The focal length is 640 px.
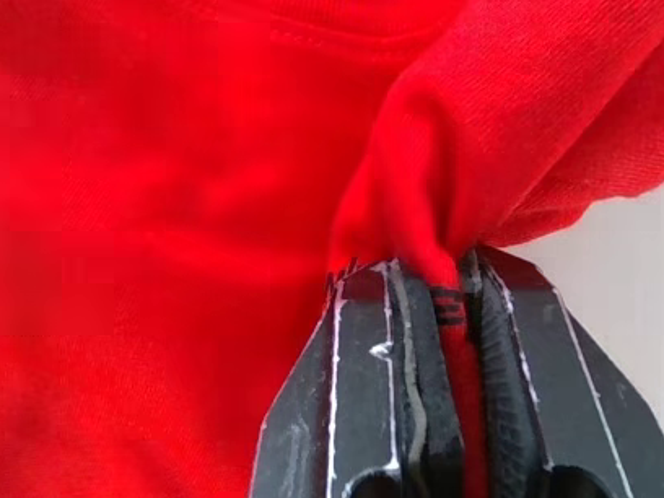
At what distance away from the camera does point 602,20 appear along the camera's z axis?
68 millimetres

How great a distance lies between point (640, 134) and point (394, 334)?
0.044m

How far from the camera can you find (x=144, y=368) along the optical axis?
0.348 ft

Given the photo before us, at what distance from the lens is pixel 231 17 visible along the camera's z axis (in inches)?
4.51

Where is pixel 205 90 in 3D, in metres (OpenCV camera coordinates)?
(-0.022, -0.028, 0.113)

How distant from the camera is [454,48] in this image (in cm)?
7.8

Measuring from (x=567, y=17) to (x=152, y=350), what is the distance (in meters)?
0.079

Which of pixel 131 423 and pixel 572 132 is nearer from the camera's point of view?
pixel 572 132

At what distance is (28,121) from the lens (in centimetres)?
11.0

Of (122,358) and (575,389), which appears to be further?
(122,358)

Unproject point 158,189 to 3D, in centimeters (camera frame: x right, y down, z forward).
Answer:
(-2.9, -1.0, 10.8)

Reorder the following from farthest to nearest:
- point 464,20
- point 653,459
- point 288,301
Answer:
point 288,301 > point 464,20 > point 653,459

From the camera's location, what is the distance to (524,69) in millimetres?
72

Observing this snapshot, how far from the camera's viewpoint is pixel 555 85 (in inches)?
2.82

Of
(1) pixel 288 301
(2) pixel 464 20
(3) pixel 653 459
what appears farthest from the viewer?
(1) pixel 288 301

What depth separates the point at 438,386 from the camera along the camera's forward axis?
66 mm

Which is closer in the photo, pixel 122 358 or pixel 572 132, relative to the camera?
pixel 572 132

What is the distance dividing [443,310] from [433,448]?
0.019 metres

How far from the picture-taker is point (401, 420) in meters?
0.062

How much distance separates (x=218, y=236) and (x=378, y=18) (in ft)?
0.162

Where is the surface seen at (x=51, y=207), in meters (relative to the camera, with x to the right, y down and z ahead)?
(-0.046, -0.007, 0.107)

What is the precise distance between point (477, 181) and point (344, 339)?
0.026m
